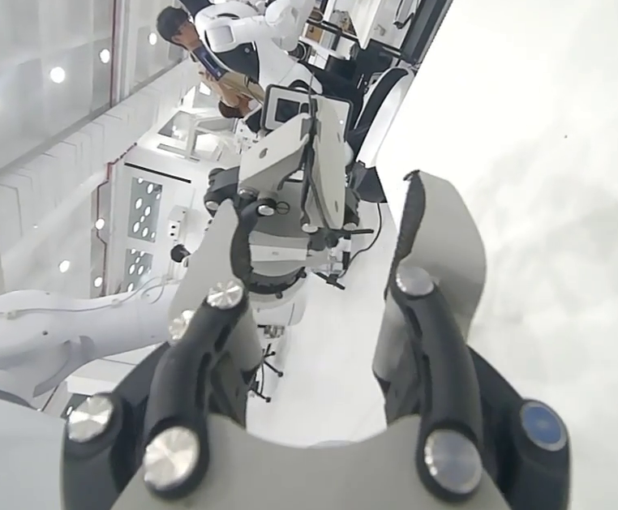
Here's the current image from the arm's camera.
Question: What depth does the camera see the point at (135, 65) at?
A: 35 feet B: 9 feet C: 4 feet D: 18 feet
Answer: D

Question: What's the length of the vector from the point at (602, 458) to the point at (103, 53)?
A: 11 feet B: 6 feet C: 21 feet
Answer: C

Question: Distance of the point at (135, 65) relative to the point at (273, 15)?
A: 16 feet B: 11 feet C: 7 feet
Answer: A

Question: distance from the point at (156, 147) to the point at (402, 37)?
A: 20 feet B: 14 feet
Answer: B

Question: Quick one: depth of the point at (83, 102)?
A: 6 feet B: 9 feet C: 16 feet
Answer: C

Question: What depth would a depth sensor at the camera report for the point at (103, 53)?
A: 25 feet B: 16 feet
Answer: B

